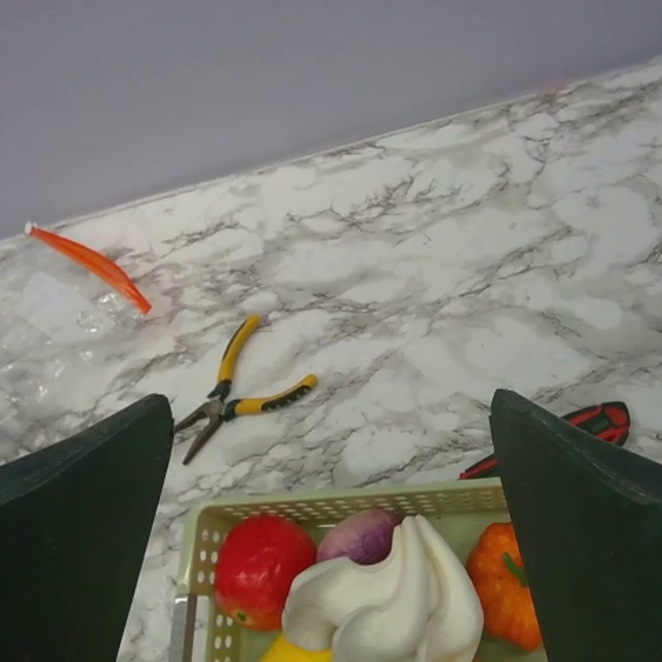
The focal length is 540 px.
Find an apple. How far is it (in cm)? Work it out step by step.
Location: (257, 570)
Edges: (233, 619), (286, 519)
Span in pixels = sqrt((286 - 233)^2 + (619 - 519)^2) = 113 px
True span ≈ 7.7 cm
Distance = focal length * true span / span in pixels = 540 * 7.7 / 113 = 36.8 cm
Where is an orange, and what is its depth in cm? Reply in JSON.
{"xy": [509, 582], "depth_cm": 35.8}
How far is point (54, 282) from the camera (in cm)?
68.7
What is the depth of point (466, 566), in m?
0.382
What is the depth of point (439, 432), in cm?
47.0
